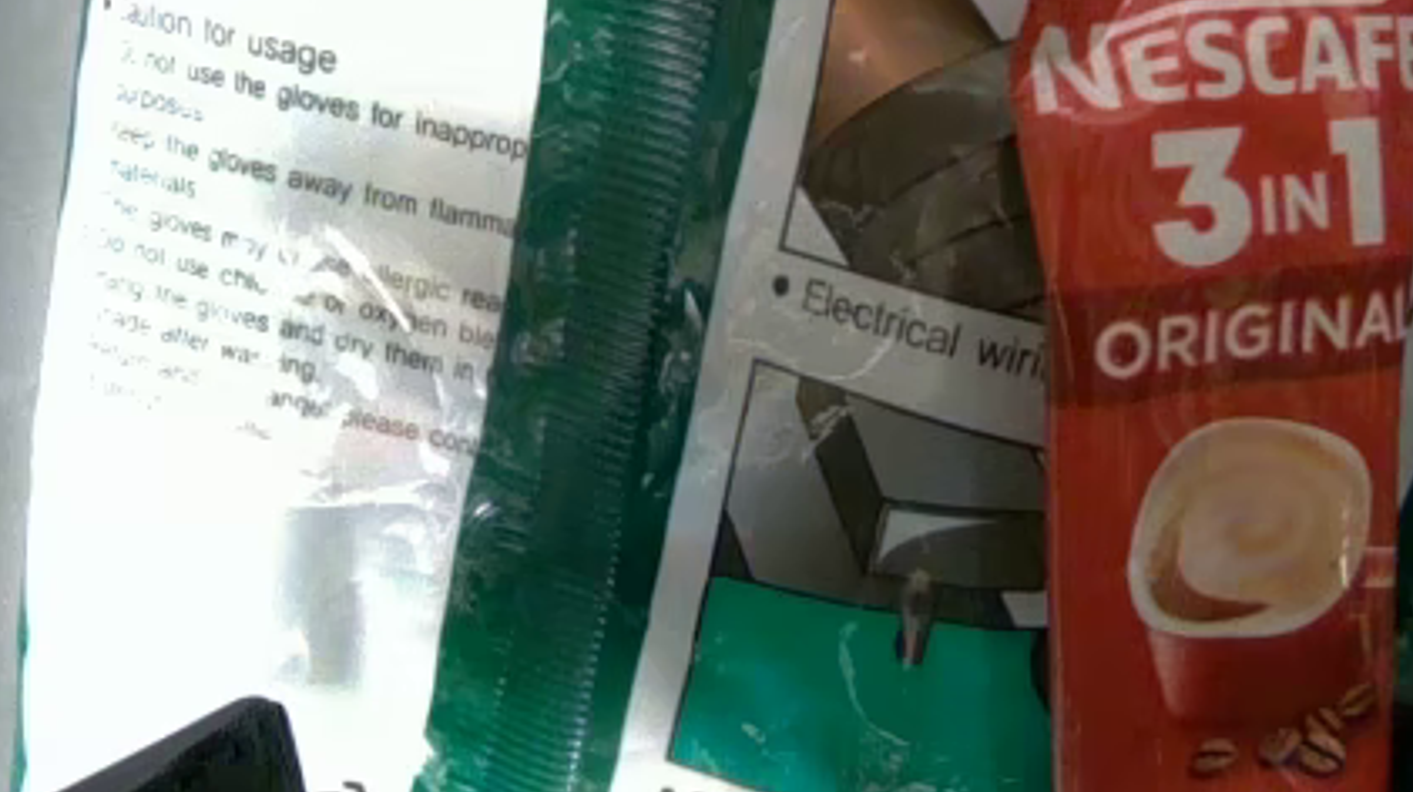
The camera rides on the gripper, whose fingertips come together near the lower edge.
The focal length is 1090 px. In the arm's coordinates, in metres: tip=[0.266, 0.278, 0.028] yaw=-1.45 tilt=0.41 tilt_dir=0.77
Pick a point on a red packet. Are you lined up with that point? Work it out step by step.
Red packet: at (1223, 72)
Where the gripper would land: (820, 737)
Error right in the image ≈ 0.031 m
Error up in the image ≈ 0.058 m
Image right, in the arm's axes = (cos(yaw), sin(yaw)) = (cos(-1.45), sin(-1.45)) = (0.121, -0.993)
Image up, in the arm's axes = (-sin(yaw), cos(yaw)) = (0.993, 0.121)
Move = error right · image right + error up · image up = 0.031 · (0.121, -0.993) + 0.058 · (0.993, 0.121) = (0.061, -0.024) m
New position = tip + move = (0.266, 0.278) + (0.061, -0.024) = (0.327, 0.254) m
Length of the move = √(0.061² + (-0.024)²) = 0.066 m
Lined up (within 0.02 m)? 0.066 ≥ 0.02, so no
